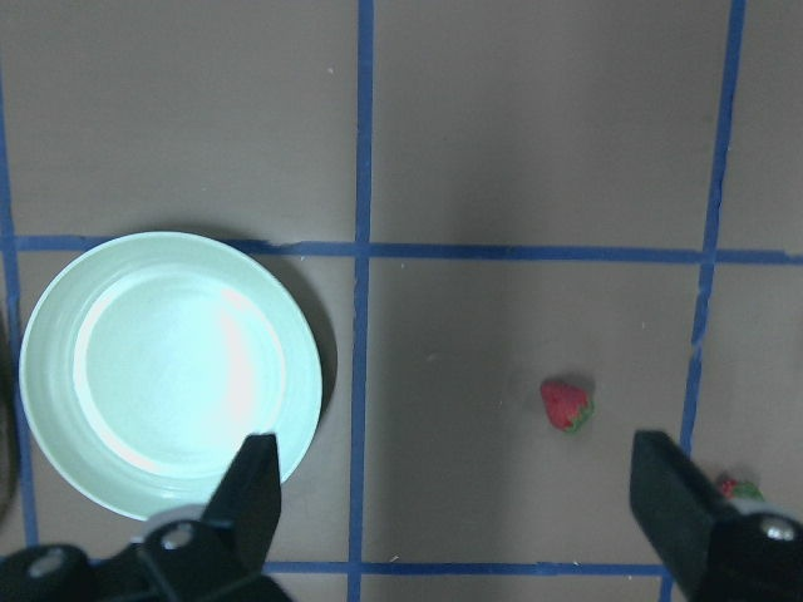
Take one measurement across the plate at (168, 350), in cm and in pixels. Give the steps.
Physical size: about 19.6 cm
Edge pixels: (25, 407), (308, 329)
Apparent size = sqrt((308 - 25)^2 + (407 - 329)^2) = 294 px
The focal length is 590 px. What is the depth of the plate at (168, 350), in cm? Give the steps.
Depth = focal length * physical size / apparent size = 590 * 19.6 / 294 = 39.3 cm
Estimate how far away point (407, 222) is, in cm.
39.7
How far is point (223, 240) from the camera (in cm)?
39.6
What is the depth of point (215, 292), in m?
0.40
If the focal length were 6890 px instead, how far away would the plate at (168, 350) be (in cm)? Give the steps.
Depth = focal length * physical size / apparent size = 6890 * 19.6 / 294 = 459.3 cm
